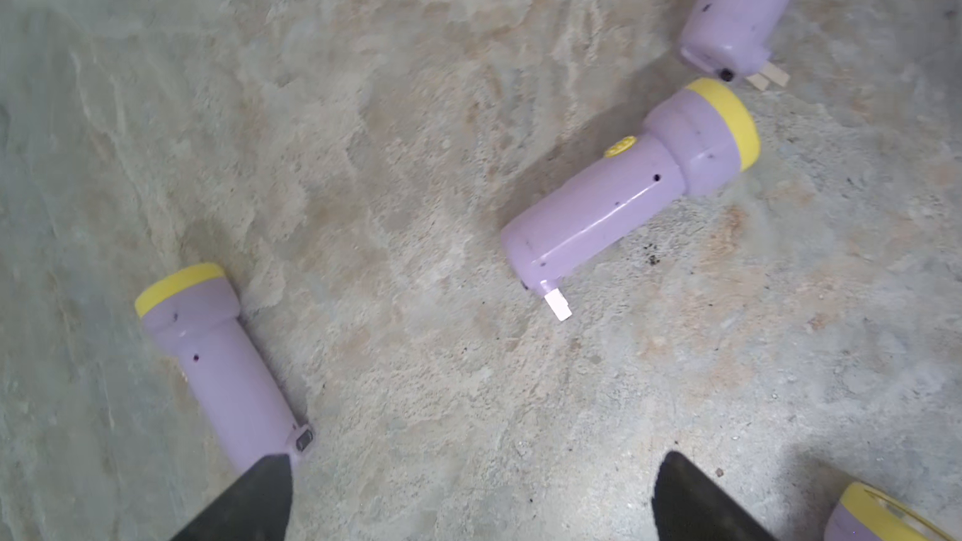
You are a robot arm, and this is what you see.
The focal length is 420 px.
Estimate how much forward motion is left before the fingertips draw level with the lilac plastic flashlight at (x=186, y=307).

approx. 12.1 centimetres

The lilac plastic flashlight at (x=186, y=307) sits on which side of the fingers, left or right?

left

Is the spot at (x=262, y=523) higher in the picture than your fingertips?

no

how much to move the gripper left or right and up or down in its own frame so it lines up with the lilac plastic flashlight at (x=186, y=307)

left 15.3 centimetres / down 4.9 centimetres

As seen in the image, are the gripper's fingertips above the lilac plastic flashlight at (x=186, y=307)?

no

